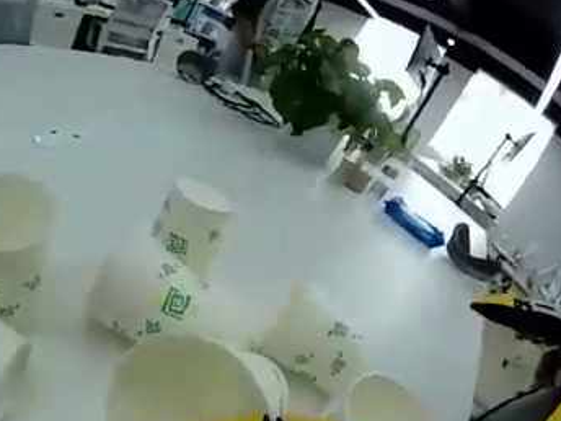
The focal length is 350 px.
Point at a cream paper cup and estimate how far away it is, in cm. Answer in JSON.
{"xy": [309, 341], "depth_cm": 23.6}
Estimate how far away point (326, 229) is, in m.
0.550
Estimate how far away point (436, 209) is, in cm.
126.0
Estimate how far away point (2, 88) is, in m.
0.406
